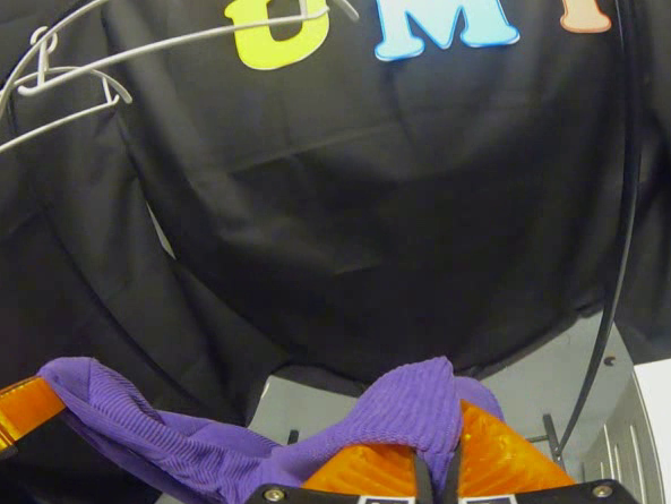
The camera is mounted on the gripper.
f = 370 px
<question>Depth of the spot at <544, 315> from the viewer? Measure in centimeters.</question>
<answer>around 98.6 centimeters</answer>
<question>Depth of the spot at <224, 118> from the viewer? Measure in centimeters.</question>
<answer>around 89.8 centimeters</answer>
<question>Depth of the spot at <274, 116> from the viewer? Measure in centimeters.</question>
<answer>around 86.0 centimeters</answer>
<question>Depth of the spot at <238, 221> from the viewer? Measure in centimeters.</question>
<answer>around 98.0 centimeters</answer>
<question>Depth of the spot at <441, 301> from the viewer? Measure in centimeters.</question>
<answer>around 96.9 centimeters</answer>
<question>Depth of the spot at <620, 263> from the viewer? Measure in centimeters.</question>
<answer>around 33.7 centimeters</answer>
